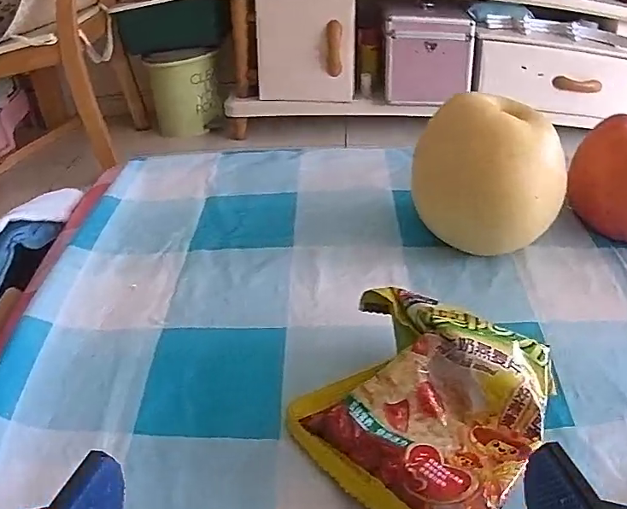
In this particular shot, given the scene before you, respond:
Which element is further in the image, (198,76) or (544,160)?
(198,76)

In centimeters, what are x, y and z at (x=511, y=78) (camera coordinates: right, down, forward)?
(49.8, -45.8, 122.1)

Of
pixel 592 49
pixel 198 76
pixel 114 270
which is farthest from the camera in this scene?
pixel 198 76

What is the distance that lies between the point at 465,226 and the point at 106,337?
0.562ft

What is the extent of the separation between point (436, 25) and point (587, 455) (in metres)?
1.189

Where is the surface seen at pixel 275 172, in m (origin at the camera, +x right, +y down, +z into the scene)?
(-0.024, -0.053, 0.334)

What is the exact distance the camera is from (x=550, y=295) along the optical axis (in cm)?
23.1

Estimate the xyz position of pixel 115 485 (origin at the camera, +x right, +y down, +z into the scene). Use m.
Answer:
(-0.044, 0.049, 0.100)

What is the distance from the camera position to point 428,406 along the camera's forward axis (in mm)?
159

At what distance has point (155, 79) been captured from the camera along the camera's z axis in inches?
53.61

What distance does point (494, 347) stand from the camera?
0.520ft

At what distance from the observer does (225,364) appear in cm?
20.6

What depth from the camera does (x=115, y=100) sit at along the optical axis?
152.7 centimetres

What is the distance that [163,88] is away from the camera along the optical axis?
136.4 centimetres

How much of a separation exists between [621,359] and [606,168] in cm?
10.5

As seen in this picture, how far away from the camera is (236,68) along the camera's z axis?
1.310m

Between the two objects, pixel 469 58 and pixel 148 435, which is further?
pixel 469 58

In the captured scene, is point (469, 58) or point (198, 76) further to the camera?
point (198, 76)

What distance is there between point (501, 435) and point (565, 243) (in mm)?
151

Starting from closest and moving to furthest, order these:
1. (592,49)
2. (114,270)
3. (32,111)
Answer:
(114,270)
(592,49)
(32,111)

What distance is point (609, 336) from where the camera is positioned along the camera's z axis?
208mm

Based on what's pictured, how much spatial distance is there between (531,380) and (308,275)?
12.3 cm
